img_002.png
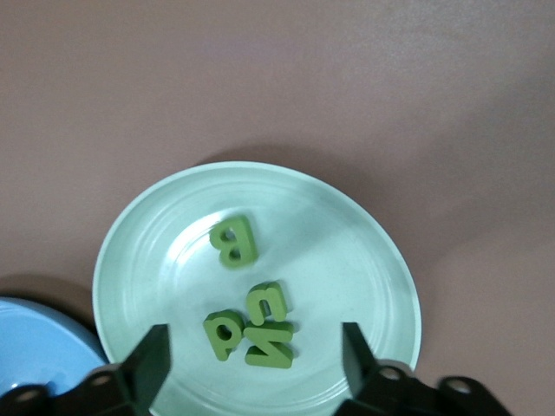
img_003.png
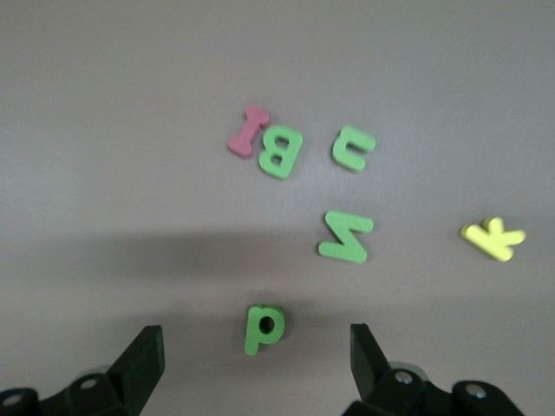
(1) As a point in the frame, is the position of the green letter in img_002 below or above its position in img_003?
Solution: Below.
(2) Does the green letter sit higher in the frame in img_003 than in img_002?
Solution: Yes.
